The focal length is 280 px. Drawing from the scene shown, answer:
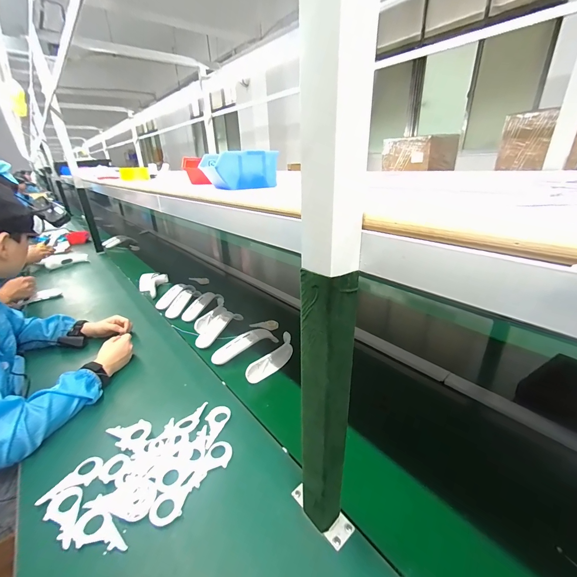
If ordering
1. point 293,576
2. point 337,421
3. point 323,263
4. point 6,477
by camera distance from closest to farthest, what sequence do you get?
point 323,263
point 337,421
point 293,576
point 6,477

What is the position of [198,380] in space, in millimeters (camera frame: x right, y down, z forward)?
(-229, 234, 716)

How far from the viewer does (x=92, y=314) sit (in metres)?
1.086

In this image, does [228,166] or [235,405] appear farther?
[235,405]

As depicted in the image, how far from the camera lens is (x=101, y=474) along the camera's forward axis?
0.497m

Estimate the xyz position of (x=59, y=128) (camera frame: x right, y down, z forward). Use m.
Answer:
(-1.338, -0.934, 1.652)

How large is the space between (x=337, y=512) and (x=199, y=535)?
20.5cm

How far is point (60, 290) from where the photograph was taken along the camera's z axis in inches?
49.45

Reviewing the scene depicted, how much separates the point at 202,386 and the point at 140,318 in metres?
0.496

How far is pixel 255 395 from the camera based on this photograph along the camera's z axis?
67.9cm

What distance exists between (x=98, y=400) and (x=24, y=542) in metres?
0.276

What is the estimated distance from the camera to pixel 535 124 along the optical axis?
1518mm

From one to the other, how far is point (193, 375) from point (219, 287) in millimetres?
691

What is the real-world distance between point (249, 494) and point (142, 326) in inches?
28.48

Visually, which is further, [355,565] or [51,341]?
[51,341]

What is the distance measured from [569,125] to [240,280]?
2.045 m

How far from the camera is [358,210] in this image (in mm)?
249

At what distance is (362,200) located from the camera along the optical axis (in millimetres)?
248

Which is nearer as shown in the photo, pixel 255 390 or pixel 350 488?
pixel 350 488

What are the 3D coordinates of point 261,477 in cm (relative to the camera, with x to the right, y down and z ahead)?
(-4.6, 32.4, 48.4)

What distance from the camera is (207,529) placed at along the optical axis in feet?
1.377

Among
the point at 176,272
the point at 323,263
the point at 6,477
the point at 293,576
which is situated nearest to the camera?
the point at 323,263

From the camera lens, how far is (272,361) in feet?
2.469
